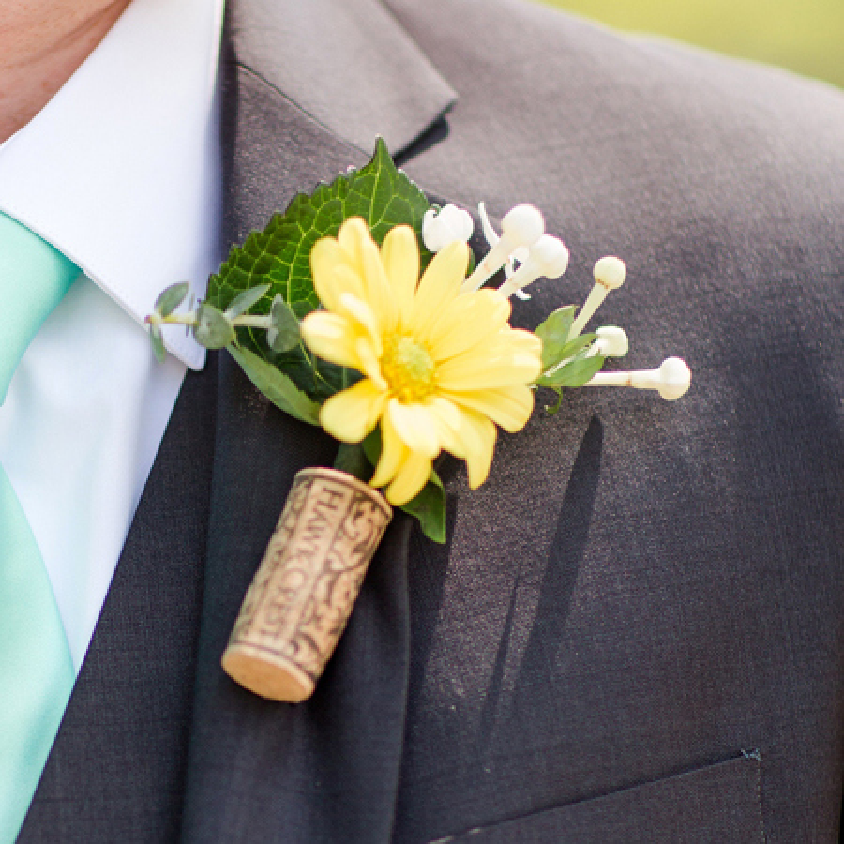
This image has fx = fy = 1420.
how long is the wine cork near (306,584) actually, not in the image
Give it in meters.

Approximately 0.042 m

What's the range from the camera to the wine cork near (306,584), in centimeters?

Approximately 25.1 cm

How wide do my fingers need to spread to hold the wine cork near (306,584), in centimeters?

Approximately 1.8 cm

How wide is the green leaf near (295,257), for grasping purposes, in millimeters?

Approximately 35 mm

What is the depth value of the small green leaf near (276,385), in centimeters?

Approximately 27.0 cm

